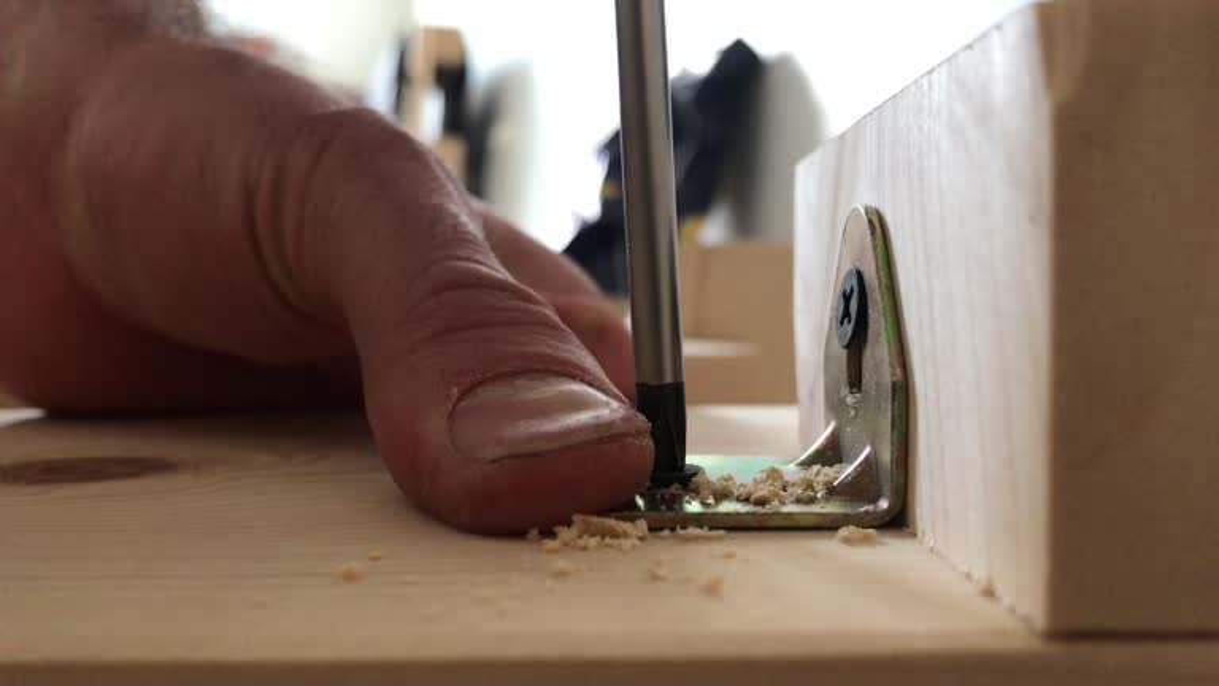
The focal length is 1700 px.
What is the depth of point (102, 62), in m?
0.253
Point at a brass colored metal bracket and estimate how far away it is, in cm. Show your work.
Position in the image: (846, 413)
Endpoints: (761, 527), (884, 226)
Size in pixels = √((884 - 761)² + (527 - 226)²) = 325 px
True size ≈ 3.4 cm
Depth = focal length · true size / size in pixels = 1700 · 3.4 / 325 = 17.8 cm
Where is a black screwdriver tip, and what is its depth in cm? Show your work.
Position in the image: (667, 432)
Endpoints: (659, 385), (675, 483)
Size in pixels = √((675 - 659)² + (483 - 385)²) = 99 px
True size ≈ 1.1 cm
Depth = focal length · true size / size in pixels = 1700 · 1.1 / 99 = 18.9 cm
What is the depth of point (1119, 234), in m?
0.140
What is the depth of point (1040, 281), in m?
0.140
